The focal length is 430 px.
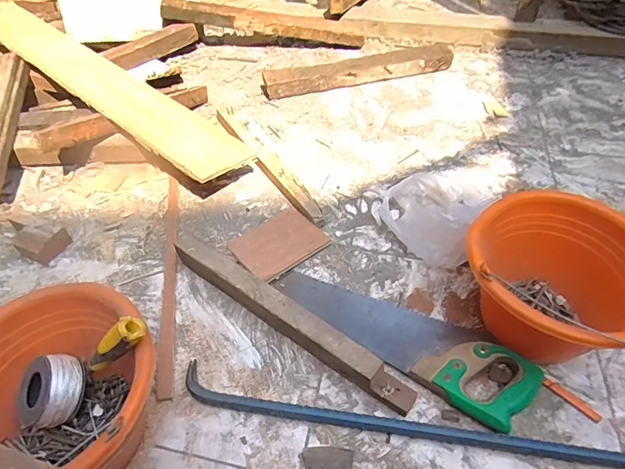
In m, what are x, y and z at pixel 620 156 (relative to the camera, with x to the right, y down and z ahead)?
(0.686, -0.174, 0.964)

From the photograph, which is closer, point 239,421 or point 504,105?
point 239,421

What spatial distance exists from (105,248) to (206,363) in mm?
325

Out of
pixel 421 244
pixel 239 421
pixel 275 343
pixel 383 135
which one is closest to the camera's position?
pixel 239 421

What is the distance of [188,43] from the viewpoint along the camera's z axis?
4.383 ft

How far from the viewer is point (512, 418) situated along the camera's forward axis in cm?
58.8

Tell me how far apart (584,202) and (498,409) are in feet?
1.044

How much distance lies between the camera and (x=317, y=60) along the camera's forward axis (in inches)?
51.81

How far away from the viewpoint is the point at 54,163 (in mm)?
970

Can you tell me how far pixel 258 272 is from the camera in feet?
2.458

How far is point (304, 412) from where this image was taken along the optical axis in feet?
1.933

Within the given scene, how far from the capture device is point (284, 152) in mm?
979

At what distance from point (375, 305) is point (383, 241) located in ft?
0.496

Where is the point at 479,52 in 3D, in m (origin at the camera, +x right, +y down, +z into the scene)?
(0.525, -0.571, 1.357)

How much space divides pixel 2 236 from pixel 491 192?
0.978 m

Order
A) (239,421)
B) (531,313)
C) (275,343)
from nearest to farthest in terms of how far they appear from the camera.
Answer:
(531,313) < (239,421) < (275,343)

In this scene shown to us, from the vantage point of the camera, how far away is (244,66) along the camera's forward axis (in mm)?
1315

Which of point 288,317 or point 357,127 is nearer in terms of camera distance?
point 288,317

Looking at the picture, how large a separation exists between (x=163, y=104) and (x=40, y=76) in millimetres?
402

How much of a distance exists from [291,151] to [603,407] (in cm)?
73.7

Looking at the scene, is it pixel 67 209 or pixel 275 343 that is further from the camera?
pixel 67 209

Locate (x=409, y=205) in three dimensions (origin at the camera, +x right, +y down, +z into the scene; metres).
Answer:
(0.192, -0.057, 0.856)

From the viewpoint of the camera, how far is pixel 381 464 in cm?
55.2
